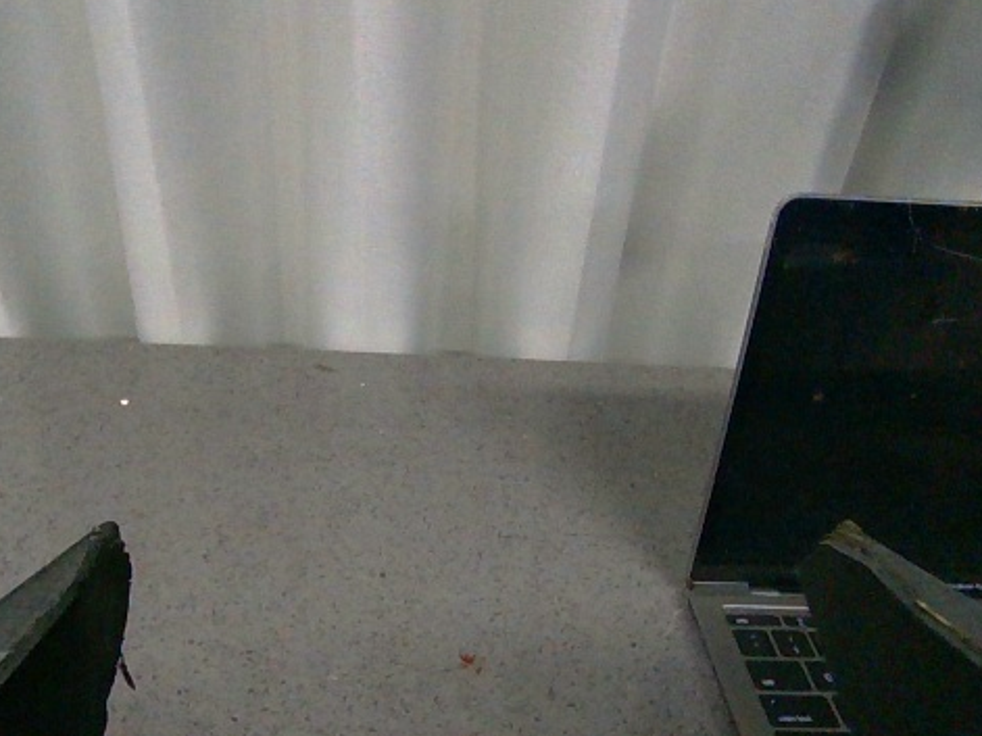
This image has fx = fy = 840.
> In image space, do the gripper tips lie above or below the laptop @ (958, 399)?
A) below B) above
A
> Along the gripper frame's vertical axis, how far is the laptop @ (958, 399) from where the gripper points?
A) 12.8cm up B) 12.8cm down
B
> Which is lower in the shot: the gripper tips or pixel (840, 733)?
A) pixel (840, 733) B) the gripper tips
A
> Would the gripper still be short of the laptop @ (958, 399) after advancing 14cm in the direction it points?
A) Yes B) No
A
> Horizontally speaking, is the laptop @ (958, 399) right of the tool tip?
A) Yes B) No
A
